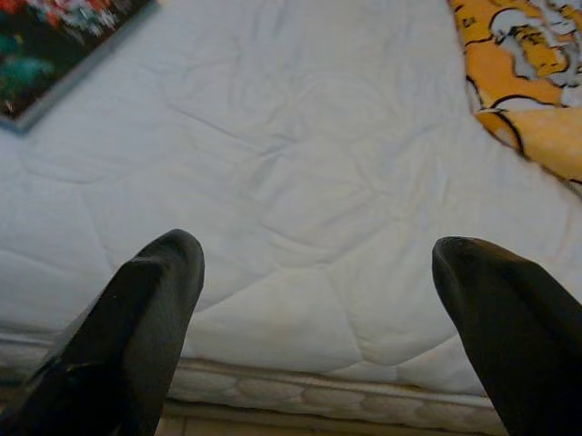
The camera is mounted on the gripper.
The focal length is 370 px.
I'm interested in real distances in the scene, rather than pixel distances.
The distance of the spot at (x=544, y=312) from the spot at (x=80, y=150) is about thirty centimetres.
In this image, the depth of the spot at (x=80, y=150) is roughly twenty-eight centimetres.
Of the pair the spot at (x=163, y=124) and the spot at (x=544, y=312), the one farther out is the spot at (x=163, y=124).
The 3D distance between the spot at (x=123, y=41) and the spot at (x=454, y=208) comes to thirty-six centimetres.
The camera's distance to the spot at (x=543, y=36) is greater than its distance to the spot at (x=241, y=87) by twenty-eight centimetres.
